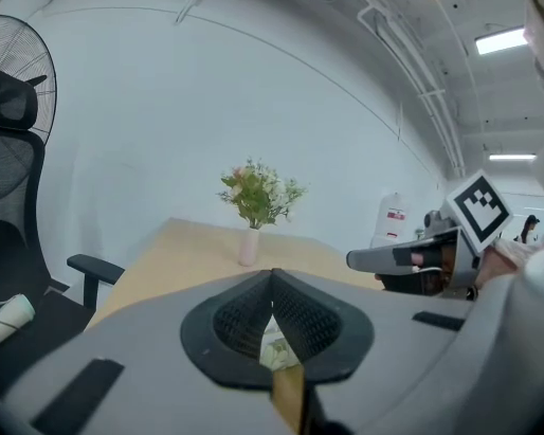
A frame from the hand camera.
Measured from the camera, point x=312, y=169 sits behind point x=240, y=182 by twenty-six inches.
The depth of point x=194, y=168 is thirty-two inches.
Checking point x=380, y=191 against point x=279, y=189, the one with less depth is point x=279, y=189.
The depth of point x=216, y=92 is twenty-nine inches.
